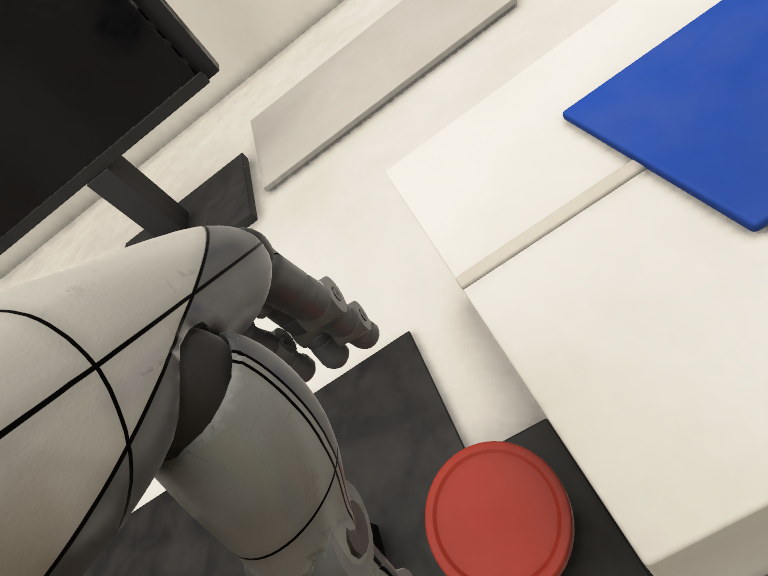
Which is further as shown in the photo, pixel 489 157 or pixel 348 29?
pixel 348 29

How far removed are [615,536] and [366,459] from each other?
20.5 cm

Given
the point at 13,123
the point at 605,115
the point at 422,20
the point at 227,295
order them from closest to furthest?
the point at 227,295 → the point at 605,115 → the point at 13,123 → the point at 422,20

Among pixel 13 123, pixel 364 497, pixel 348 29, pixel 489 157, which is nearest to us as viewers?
pixel 489 157

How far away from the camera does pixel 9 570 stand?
0.160ft

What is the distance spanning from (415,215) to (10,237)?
825 millimetres

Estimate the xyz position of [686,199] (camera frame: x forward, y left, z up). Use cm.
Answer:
(20.1, -13.3, 3.9)

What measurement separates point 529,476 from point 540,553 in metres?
0.038

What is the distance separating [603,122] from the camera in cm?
24.5

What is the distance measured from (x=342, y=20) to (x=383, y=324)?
3.413 ft

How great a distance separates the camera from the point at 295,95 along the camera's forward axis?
101.5cm

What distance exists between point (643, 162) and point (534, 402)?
20.6 centimetres

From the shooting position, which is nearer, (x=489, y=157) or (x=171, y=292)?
(x=171, y=292)

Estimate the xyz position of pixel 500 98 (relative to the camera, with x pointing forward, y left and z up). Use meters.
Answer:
(0.319, -0.081, 0.132)

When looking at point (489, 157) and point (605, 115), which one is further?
point (489, 157)

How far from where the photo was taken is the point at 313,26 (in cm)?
132.1

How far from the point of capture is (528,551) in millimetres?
232

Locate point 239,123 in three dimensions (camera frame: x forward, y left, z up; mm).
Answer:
(1159, 367, 418)

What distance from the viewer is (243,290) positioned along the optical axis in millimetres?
107

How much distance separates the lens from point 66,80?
2.197 ft

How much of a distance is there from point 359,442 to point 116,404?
0.375 metres

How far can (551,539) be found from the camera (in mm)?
231

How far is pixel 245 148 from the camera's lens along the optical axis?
1031 millimetres
